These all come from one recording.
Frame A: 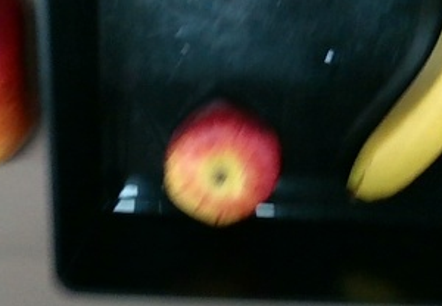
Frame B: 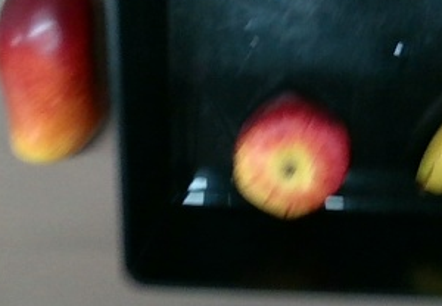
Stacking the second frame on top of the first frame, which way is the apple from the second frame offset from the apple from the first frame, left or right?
right
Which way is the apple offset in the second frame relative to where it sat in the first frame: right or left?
right
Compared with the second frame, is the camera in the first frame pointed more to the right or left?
right
